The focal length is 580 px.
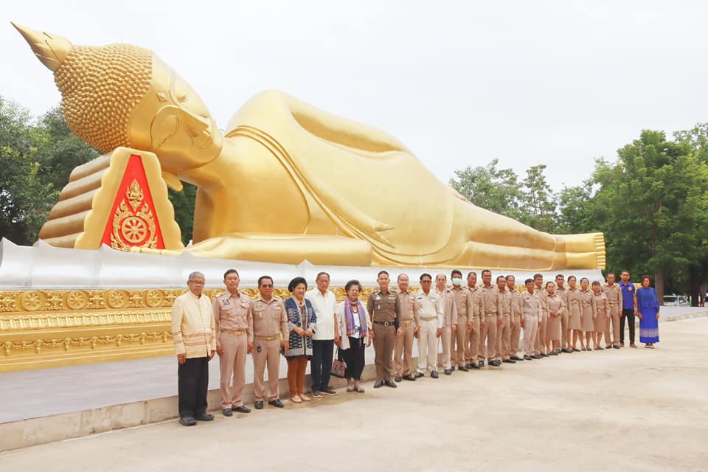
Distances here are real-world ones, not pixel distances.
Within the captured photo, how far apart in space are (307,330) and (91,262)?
3028mm

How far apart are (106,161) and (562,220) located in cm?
2981

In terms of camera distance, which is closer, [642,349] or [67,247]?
[67,247]

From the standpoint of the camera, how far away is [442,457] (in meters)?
3.34

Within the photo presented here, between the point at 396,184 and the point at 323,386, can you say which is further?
the point at 396,184

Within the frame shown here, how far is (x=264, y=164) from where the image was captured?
363 inches

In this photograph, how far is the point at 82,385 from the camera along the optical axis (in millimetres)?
4914

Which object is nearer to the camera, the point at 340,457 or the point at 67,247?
the point at 340,457

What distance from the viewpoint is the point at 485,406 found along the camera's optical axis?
15.6 feet

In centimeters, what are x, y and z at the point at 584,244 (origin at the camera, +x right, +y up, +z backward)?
(568, -21, -1441)

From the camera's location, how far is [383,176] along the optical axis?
1094cm

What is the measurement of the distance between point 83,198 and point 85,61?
1.81 metres

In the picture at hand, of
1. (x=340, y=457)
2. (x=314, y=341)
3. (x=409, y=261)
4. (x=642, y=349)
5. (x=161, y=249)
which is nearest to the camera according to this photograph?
(x=340, y=457)

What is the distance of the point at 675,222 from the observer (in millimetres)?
24000

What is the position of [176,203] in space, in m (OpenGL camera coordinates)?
(-6.70, 1.24, -22.08)

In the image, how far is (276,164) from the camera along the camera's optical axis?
9.38 m

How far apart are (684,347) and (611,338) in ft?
3.66

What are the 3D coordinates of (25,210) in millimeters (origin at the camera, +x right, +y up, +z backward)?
(-10656, 825, -18969)

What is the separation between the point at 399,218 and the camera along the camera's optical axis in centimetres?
1086

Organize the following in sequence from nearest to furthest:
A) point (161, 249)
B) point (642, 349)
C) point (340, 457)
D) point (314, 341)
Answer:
point (340, 457) → point (314, 341) → point (161, 249) → point (642, 349)

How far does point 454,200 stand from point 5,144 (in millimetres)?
15754

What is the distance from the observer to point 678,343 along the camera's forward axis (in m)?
10.2

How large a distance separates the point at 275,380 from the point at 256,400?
220 millimetres
